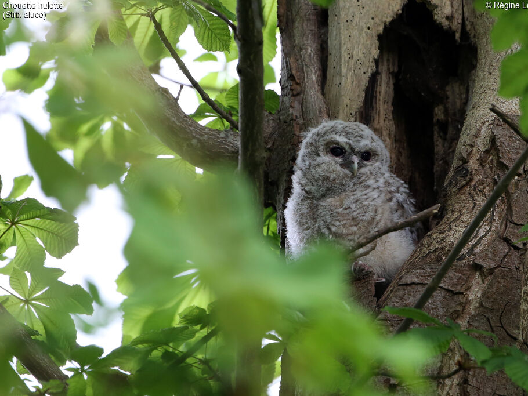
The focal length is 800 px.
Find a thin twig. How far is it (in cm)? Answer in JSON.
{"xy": [471, 229], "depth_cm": 127.5}
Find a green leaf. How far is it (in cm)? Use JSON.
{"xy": [54, 171], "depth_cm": 94.7}
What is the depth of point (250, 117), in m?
1.33
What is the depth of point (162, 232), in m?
0.93
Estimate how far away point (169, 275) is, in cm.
95.7
